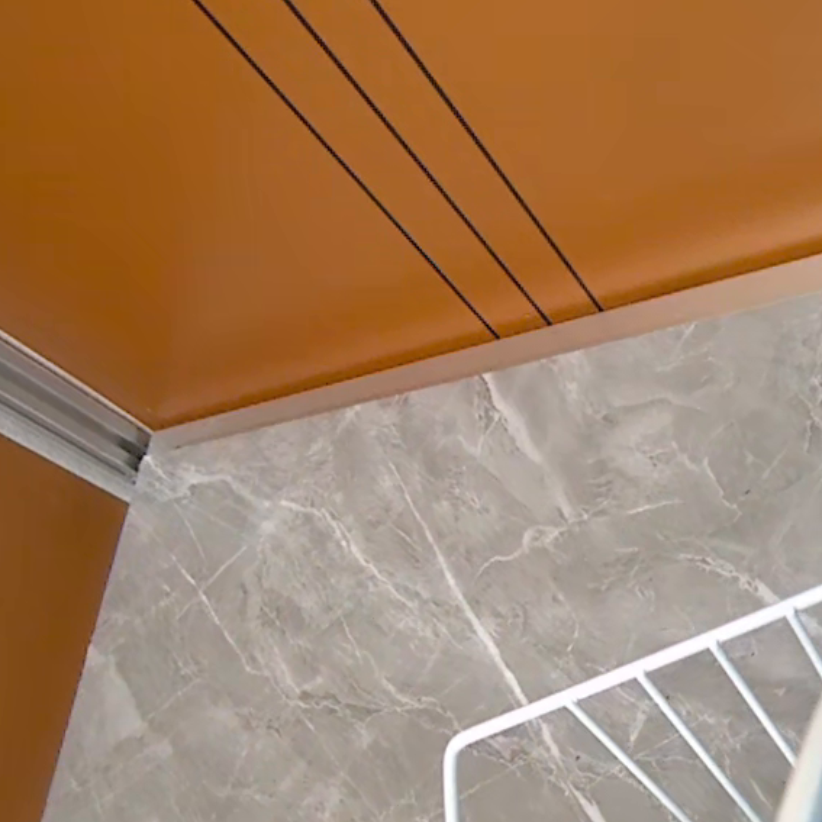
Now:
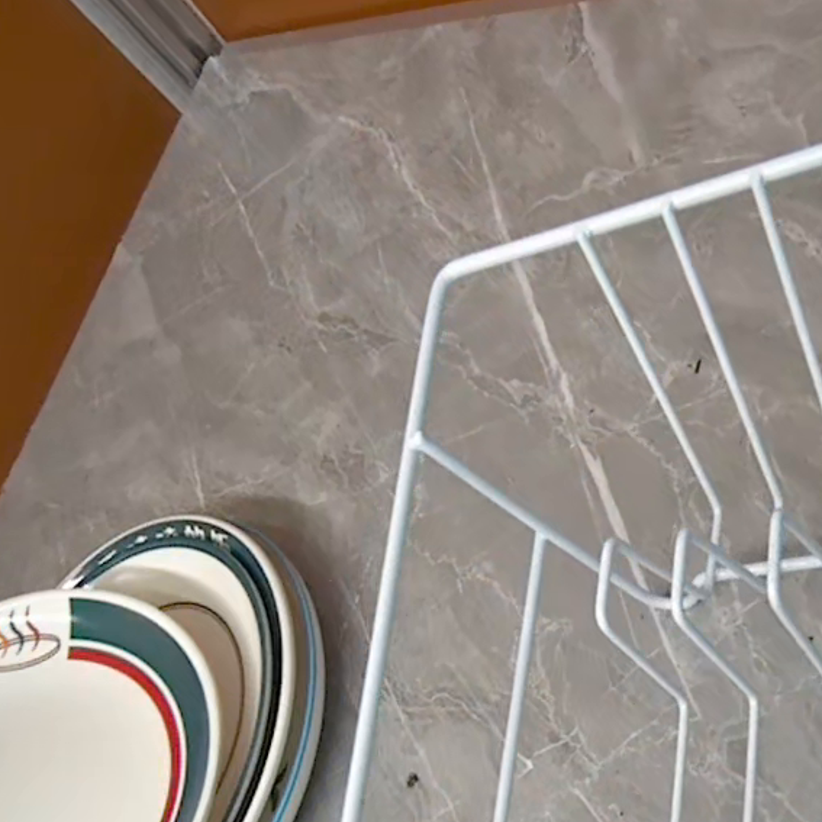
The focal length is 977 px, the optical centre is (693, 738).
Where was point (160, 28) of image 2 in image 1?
[91, 436]
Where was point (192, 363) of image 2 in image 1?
[185, 755]
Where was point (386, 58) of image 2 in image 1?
[314, 442]
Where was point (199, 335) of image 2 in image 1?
[187, 727]
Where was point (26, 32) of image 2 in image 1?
out of view
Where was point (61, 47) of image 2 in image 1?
[6, 479]
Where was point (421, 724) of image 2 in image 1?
out of view
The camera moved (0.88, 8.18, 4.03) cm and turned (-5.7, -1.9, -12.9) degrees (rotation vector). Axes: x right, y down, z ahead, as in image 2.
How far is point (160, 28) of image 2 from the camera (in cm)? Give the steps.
Same point in image 1: (91, 436)
Lens distortion: small, but non-square pixels can throw off triangulation
Depth: about 64.8 cm
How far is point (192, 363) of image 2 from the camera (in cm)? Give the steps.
Same point in image 1: (185, 755)
Lens distortion: small, but non-square pixels can throw off triangulation
Depth: about 53.8 cm
